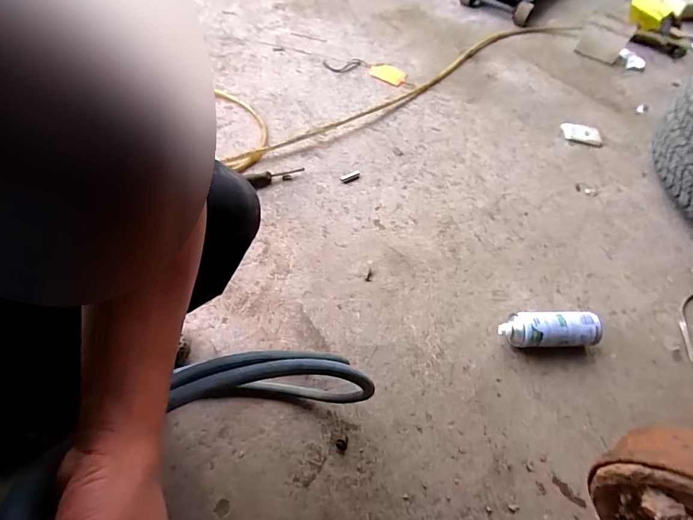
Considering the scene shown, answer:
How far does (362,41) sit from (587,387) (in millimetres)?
1149

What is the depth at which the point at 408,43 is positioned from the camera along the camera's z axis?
1.244 meters

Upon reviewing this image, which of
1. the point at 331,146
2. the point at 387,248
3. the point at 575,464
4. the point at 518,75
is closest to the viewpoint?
the point at 575,464

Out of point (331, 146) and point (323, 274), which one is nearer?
point (323, 274)

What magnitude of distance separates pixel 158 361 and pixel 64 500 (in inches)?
3.59

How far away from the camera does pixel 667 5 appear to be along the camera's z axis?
1.391 metres

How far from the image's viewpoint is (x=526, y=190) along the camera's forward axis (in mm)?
957

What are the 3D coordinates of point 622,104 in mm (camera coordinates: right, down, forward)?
(831, -469, 1166)

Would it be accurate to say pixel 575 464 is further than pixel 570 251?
No

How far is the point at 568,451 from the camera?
65.7 cm

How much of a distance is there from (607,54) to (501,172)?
63.6 cm

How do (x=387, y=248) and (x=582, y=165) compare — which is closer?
(x=387, y=248)

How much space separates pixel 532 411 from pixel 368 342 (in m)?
0.314

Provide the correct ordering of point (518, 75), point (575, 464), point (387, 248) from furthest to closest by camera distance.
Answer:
point (518, 75) → point (387, 248) → point (575, 464)

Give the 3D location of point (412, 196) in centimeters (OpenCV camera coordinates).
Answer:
(15.8, -14.9, 94.0)

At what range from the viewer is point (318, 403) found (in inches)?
26.58

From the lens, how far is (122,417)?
0.281 meters

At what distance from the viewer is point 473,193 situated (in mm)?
951

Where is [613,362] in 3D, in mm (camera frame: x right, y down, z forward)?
(511, 196, 741)

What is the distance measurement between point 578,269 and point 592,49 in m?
0.808

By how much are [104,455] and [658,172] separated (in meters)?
1.233

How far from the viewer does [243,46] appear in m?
1.213

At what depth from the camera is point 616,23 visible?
1.148 m
